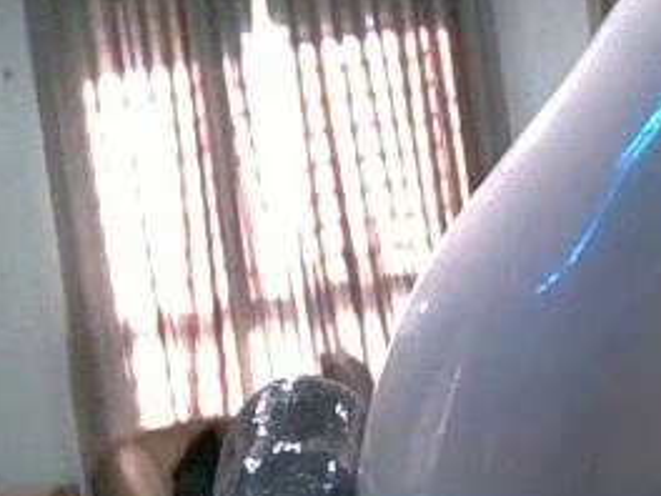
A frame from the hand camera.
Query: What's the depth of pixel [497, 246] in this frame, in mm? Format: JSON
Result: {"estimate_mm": 65}
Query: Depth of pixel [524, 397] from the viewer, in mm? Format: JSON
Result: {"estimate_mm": 63}
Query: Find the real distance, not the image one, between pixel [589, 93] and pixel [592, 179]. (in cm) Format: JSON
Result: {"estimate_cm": 0.6}
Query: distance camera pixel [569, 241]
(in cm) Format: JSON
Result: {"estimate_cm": 6.2}
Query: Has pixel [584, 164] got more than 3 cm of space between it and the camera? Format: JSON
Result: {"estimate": true}
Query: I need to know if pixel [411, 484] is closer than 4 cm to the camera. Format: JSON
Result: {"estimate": false}
